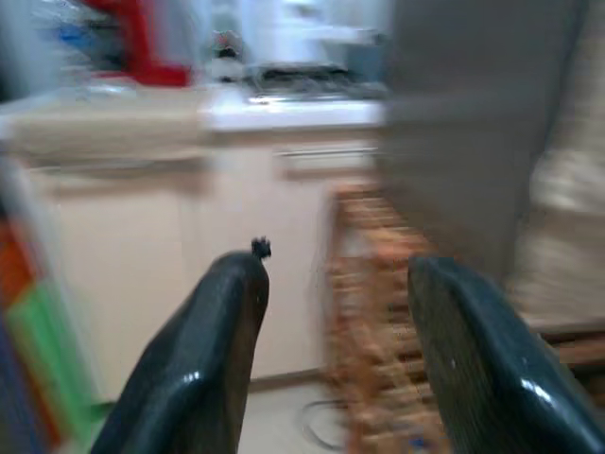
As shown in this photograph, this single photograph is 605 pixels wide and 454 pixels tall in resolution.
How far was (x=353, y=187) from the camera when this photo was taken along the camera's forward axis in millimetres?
775

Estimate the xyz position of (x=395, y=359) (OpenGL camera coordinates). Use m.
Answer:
(0.144, -0.210, -0.613)

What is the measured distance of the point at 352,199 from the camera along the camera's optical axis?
75.0 cm

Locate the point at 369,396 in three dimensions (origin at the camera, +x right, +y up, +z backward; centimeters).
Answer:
(11.7, -31.0, -70.7)

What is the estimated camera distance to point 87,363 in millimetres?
888

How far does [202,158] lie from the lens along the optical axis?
70.4 cm

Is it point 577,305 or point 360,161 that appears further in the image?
point 360,161

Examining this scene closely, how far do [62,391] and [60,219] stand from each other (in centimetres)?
39.5

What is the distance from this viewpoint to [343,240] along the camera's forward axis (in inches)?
32.29

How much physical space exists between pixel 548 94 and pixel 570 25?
0.160 ft

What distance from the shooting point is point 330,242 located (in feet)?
2.745

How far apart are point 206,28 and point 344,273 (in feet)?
2.545

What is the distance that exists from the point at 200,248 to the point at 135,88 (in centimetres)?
44.6

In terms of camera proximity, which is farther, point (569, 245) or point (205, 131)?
point (205, 131)

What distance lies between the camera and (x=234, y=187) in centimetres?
74.2

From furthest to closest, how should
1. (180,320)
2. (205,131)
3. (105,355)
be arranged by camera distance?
1. (105,355)
2. (205,131)
3. (180,320)

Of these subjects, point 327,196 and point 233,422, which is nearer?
point 233,422

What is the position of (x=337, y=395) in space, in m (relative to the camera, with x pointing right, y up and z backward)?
(0.086, -0.445, -1.022)

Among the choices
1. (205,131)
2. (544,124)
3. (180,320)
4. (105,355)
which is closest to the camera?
(180,320)

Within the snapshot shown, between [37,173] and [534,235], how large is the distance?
75.2 cm

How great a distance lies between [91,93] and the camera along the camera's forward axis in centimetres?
79.5

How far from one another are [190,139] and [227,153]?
74 millimetres

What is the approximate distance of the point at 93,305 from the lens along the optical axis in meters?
0.821
